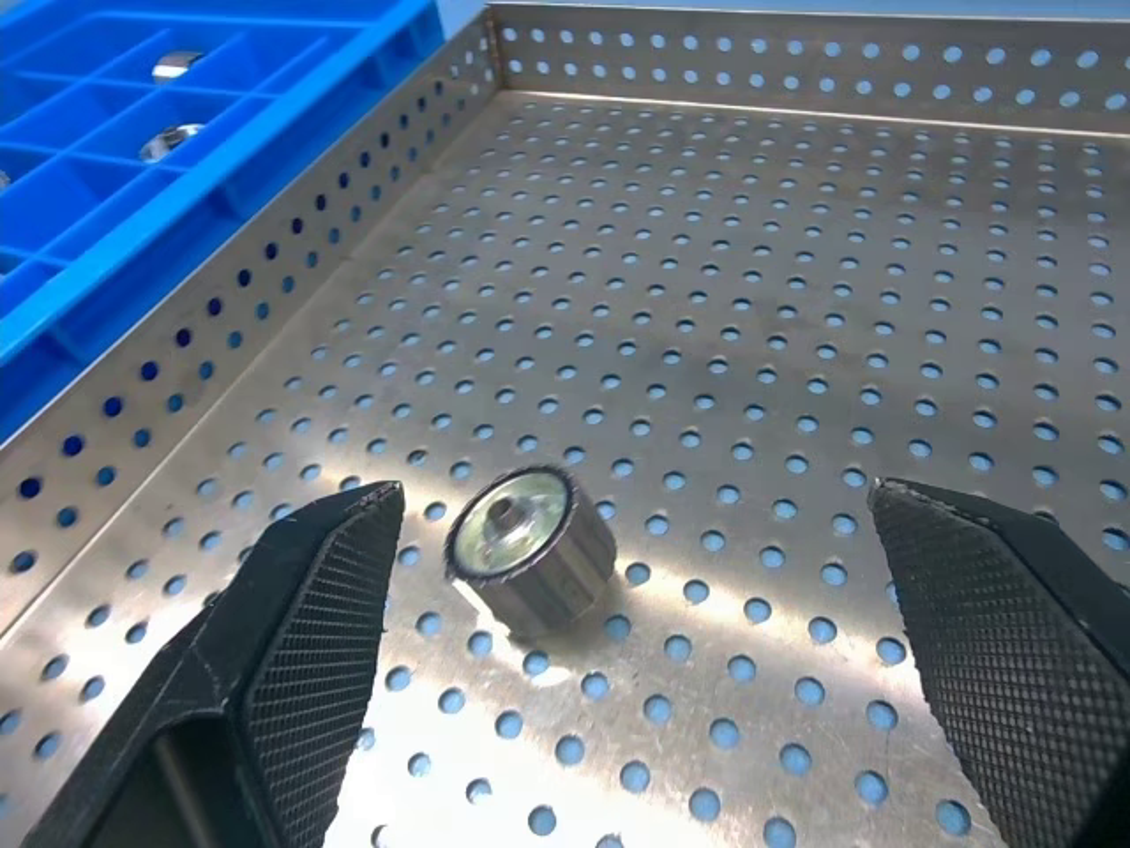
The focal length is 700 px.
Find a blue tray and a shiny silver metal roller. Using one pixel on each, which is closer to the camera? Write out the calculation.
Blue tray: pixel (64, 158), depth ≈ 30.1 cm
Shiny silver metal roller: pixel (532, 546), depth ≈ 15.8 cm
Compare the depths: 15.8 < 30.1
Closer to the camera: shiny silver metal roller
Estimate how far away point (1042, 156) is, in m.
0.30
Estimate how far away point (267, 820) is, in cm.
6.1
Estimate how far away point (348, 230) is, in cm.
30.7
